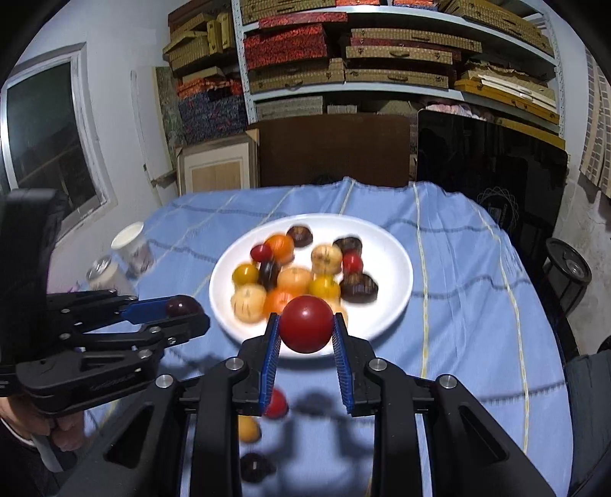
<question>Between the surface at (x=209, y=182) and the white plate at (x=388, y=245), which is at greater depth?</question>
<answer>The surface at (x=209, y=182)</answer>
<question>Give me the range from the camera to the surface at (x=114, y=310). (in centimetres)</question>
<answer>13.6 centimetres</answer>
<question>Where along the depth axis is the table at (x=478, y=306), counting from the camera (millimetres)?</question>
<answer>220 millimetres</answer>
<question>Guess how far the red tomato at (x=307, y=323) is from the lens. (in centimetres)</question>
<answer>10.6 centimetres</answer>
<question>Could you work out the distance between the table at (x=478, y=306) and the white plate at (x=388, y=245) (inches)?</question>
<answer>6.0 inches</answer>
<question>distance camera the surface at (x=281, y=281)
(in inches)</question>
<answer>10.9 inches</answer>
